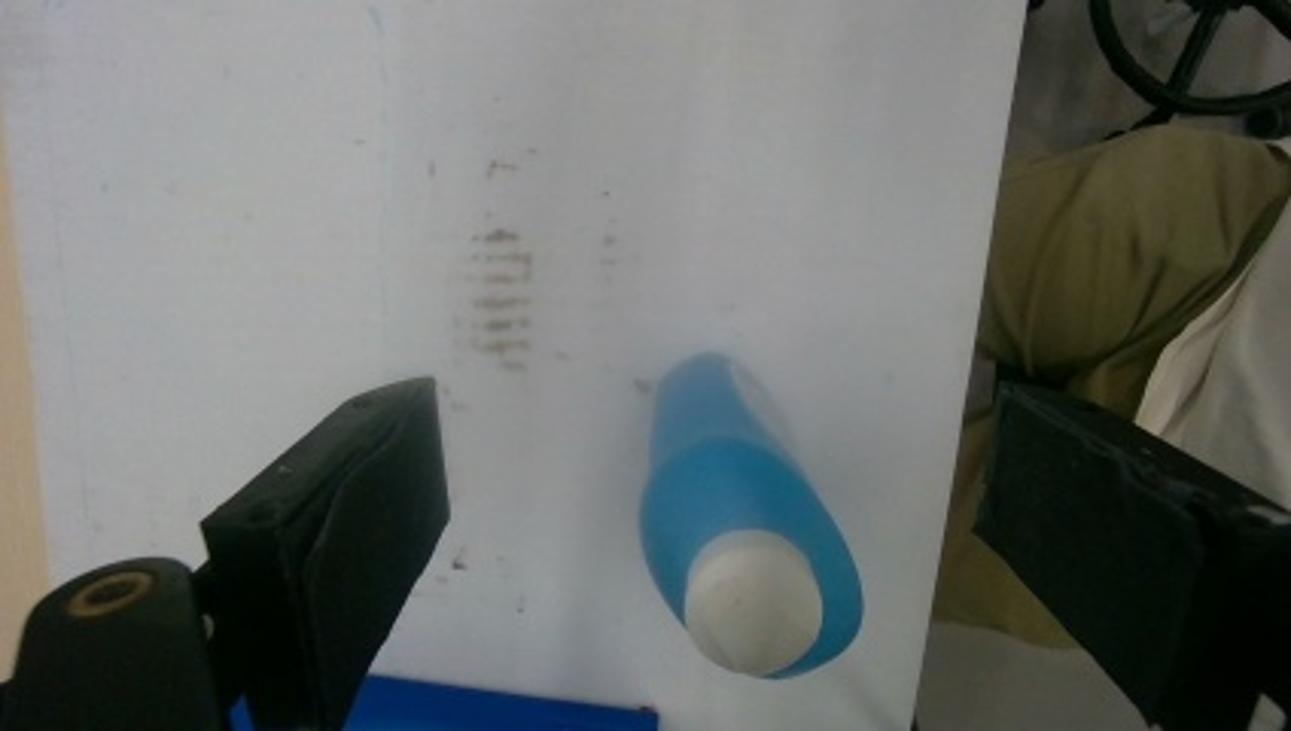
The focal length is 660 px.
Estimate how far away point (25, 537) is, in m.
0.38
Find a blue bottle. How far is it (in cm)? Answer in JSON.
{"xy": [756, 574], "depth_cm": 15.1}
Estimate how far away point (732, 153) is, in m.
0.32
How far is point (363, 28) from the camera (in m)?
0.32
